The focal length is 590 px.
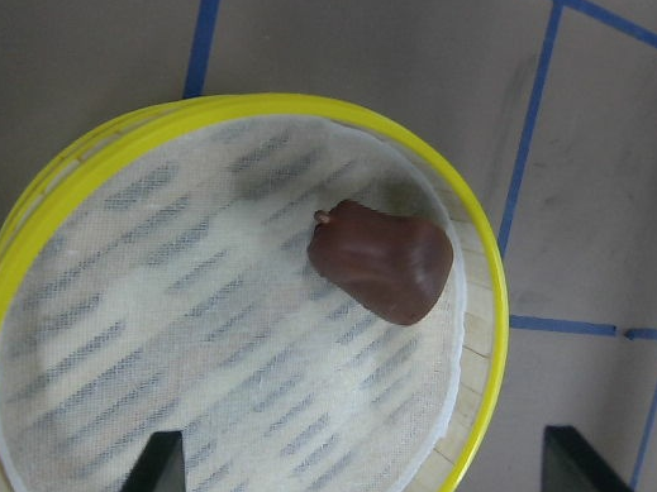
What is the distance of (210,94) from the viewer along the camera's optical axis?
0.31 metres

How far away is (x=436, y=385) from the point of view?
300 mm

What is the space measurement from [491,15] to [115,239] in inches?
11.53

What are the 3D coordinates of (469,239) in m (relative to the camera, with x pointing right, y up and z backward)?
(0.064, 0.003, -0.266)

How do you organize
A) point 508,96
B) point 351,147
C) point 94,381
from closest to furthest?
point 94,381
point 351,147
point 508,96

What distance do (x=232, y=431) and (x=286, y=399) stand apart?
0.092 ft

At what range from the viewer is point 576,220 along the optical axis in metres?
0.46

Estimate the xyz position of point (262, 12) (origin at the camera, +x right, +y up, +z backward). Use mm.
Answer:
(-36, 128, -316)

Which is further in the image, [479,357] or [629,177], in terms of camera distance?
[629,177]

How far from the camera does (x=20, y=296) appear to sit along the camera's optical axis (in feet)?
0.67

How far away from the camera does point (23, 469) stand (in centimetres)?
21.6

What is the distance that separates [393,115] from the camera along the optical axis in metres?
0.37

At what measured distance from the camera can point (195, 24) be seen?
0.990ft

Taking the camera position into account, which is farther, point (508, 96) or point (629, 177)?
point (629, 177)

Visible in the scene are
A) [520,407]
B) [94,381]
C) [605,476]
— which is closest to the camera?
[605,476]

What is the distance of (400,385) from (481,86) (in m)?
0.21

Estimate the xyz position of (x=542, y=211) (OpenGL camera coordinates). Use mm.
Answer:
(161, 26, -445)

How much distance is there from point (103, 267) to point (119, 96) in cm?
11.1

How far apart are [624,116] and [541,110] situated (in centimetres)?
9.1

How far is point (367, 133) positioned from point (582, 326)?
34.1cm

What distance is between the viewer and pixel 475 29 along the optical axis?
38.3 cm

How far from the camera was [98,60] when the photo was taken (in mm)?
284

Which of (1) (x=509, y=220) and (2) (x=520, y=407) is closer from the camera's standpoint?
(1) (x=509, y=220)
